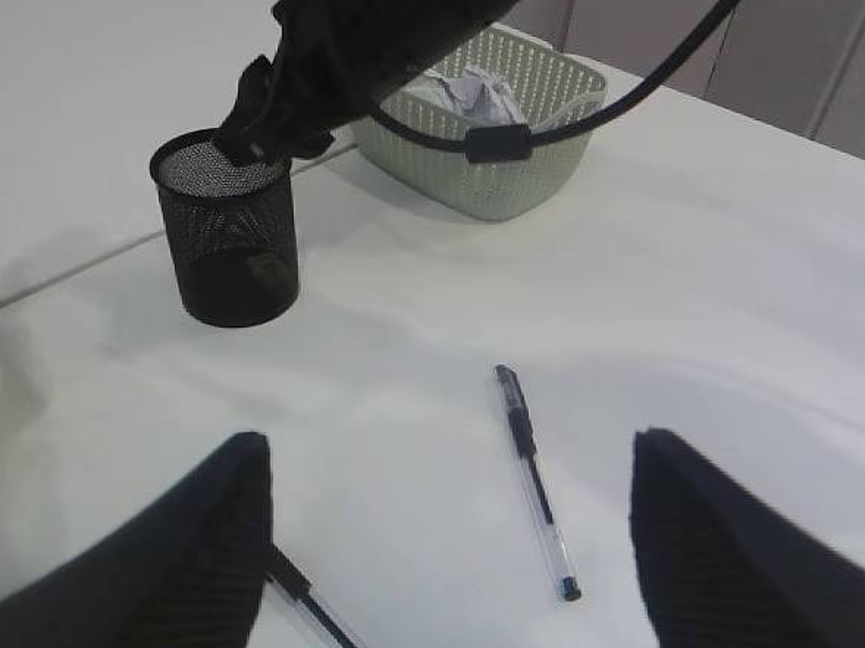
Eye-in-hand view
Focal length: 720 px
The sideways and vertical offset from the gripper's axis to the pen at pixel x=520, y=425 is 44 mm right and 155 mm down.
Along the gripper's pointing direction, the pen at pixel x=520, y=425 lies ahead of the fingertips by 269 mm.
